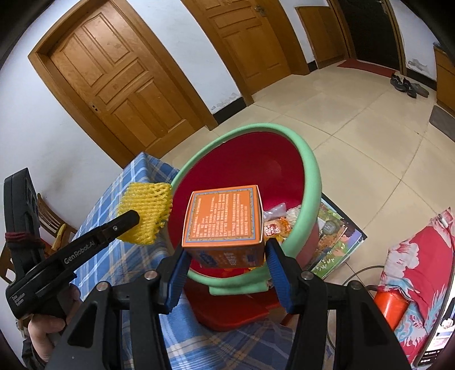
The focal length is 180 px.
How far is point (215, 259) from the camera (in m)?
0.112
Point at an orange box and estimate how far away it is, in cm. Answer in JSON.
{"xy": [223, 233], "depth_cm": 9.8}
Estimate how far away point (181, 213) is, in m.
0.305
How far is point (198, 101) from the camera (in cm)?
136.1
